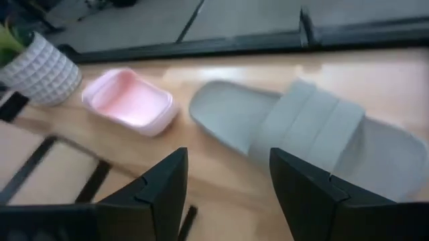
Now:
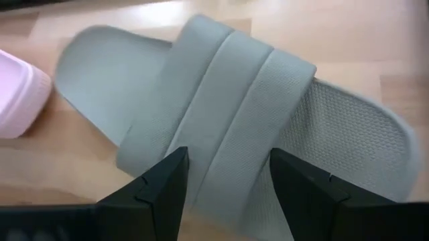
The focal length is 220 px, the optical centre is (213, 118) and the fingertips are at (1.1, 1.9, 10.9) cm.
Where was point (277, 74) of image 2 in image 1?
[343, 113]
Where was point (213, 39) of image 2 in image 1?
[306, 93]
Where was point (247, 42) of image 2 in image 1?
[325, 96]
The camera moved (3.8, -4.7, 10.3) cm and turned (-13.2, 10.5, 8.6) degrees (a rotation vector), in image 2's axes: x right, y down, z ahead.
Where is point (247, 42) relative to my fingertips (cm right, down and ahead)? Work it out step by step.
Same point in image 1: (325, 96)
Lens distortion: small, but the point shifts too little to triangulate reliably
Estimated depth ~ 11.2 cm
Right of the camera = (x - centre x) * depth / focal length = (247 - 213) * 11.2 / 220 = 1.7 cm
Down from the camera = (y - centre y) * depth / focal length = (42 - 118) * 11.2 / 220 = -3.9 cm
From the fingertips = (right, down, depth) - fingertips = (1.7, -3.9, 11.2) - (1.1, 1.9, 10.9) = (0.6, -5.8, 0.3) cm
Would the fingertips close on that exact spot? no
